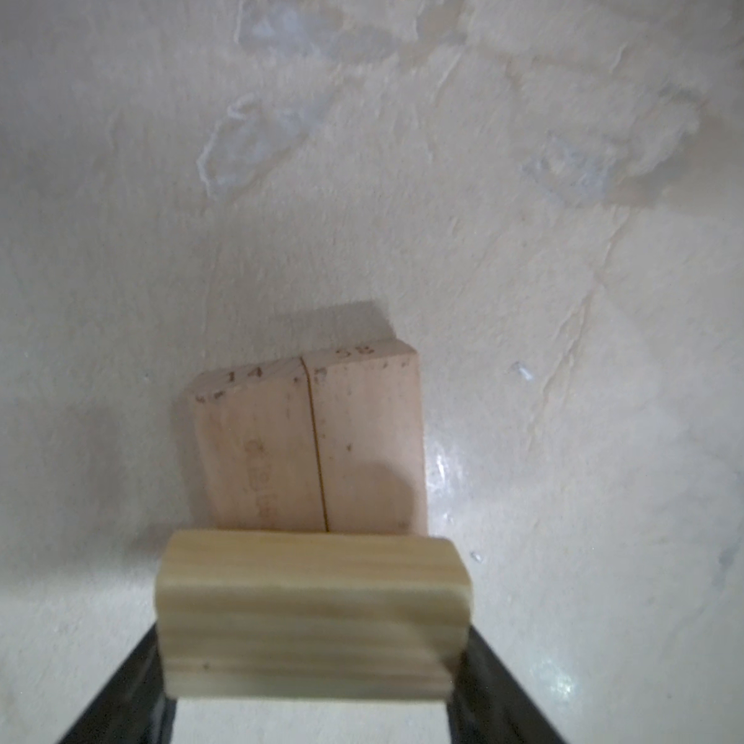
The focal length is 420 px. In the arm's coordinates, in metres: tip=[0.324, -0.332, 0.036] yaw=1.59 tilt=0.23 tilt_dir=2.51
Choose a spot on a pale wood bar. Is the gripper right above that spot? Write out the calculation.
Pale wood bar: at (314, 619)
Going straight down, the gripper lands at: (308, 600)
Gap right in the image ≈ -0.001 m
Gap up in the image ≈ 0.009 m (measured parallel to the ground, though from here the point appears below the landing spot)
Image right, in the arm's axes = (cos(yaw), sin(yaw)) = (cos(1.59), sin(1.59)) = (-0.019, 1.000)
Image up, in the arm's axes = (-sin(yaw), cos(yaw)) = (-1.000, -0.019)
Move = gap right × image right + gap up × image up = -0.001 × (-0.019, 1.000) + 0.009 × (-1.000, -0.019) = (-0.009, -0.001) m
Target = tip + move = (0.324, -0.332) + (-0.009, -0.001) = (0.315, -0.333) m
Length of the move = √((-0.009)² + (-0.001)²) = 0.009 m
Lined up (within 0.02 m)? 0.009 < 0.02, so yes
